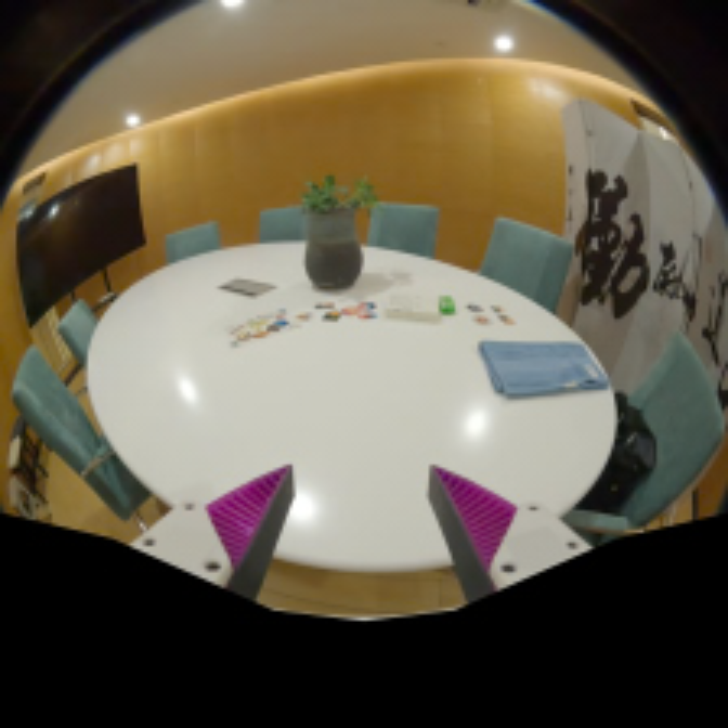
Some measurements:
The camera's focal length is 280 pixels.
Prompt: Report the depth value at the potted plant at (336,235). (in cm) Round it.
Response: 84 centimeters

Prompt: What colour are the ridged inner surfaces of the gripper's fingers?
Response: Magenta or purple

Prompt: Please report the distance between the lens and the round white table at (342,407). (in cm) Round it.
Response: 51 centimeters

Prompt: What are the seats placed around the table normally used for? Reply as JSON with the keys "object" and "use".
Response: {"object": "chair", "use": "sitting on"}

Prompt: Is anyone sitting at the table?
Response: No, nobody is.

